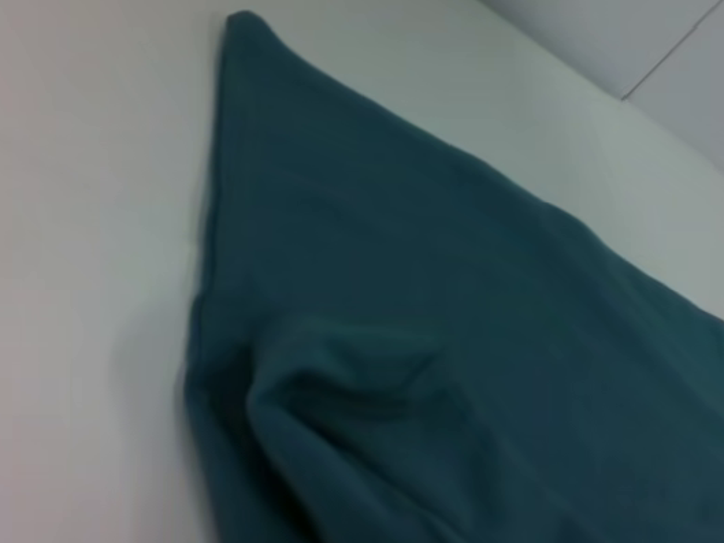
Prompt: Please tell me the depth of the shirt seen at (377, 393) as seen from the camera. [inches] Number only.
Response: 12.4

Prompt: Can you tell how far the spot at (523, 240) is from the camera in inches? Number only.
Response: 19.7

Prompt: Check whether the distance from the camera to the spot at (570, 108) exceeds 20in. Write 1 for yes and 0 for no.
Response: 1

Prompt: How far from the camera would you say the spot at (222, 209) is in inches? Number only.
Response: 13.1

